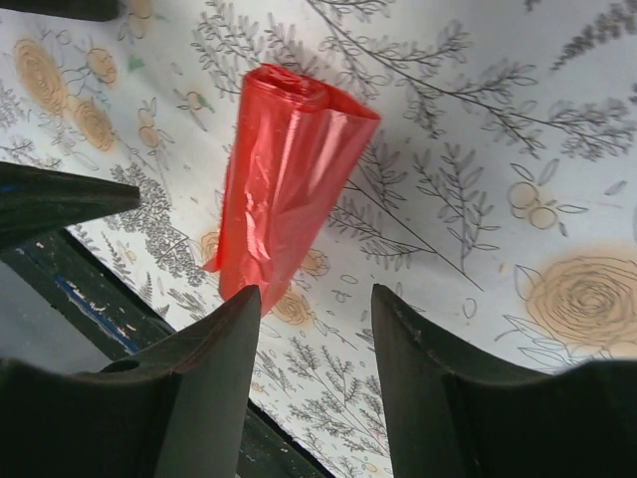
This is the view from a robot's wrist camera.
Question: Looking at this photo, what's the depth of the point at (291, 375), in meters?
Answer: About 0.254 meters.

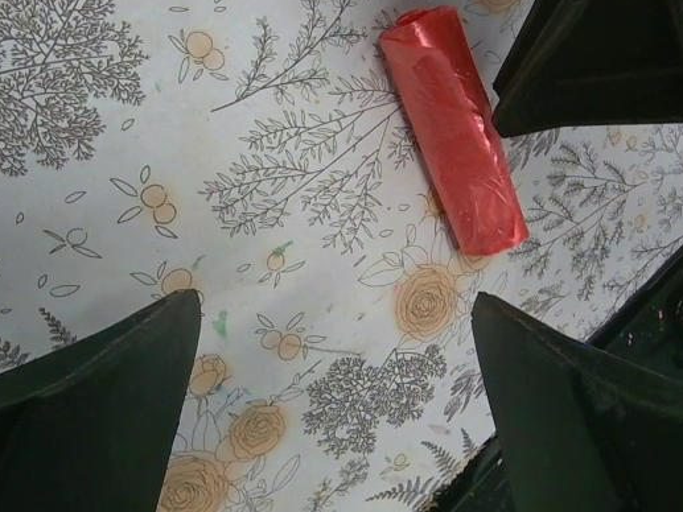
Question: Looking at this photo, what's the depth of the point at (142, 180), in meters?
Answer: About 0.198 meters.

